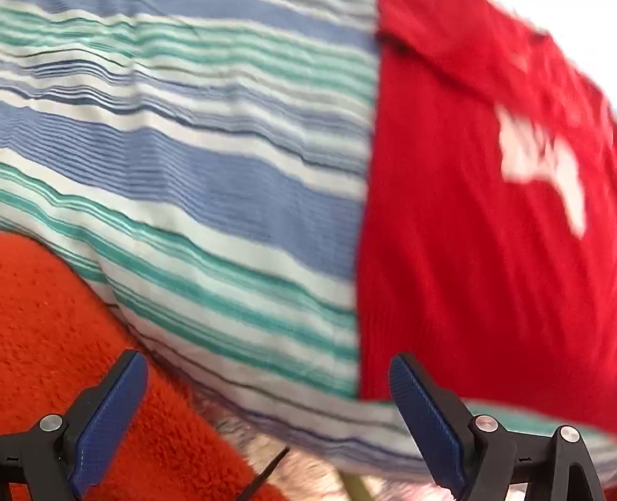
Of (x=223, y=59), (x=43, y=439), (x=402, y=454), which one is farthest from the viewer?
(x=223, y=59)

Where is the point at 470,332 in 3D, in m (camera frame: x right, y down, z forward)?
(0.094, 0.045, 0.169)

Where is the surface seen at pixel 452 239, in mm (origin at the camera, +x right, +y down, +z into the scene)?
(85, -7, 182)

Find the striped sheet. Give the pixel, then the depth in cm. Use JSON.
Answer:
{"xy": [141, 167], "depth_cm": 17.4}

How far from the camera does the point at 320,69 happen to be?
21.4cm

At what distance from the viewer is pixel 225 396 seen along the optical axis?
0.154 m

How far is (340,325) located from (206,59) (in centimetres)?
20.5

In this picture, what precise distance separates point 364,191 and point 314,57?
116 millimetres

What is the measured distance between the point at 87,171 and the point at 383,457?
0.243m

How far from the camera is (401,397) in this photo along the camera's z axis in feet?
0.335

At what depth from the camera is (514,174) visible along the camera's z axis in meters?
0.207

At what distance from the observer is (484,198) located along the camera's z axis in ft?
0.633

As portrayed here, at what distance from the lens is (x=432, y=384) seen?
0.091m

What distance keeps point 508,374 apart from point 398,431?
0.078 m

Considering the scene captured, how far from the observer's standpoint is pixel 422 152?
0.198 m

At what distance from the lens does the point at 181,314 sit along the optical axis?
15.5 centimetres

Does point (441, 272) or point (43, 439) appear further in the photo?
point (441, 272)

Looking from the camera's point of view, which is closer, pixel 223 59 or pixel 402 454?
pixel 402 454
